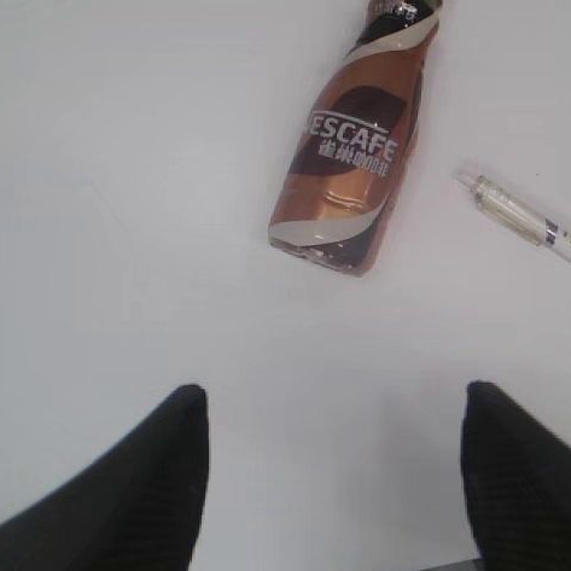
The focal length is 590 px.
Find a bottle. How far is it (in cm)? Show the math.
Pixel: (345, 174)
Opposite edges: (313, 108), (413, 144)
Size in the image = sqrt((413 - 313)^2 + (144 - 108)^2) = 106 px
True size ≈ 5.3 cm
Distance from the camera = focal length * true size / size in the image = 590 * 5.3 / 106 = 29.5 cm
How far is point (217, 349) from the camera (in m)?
0.347
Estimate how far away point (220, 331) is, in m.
0.347
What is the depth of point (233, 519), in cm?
34.8
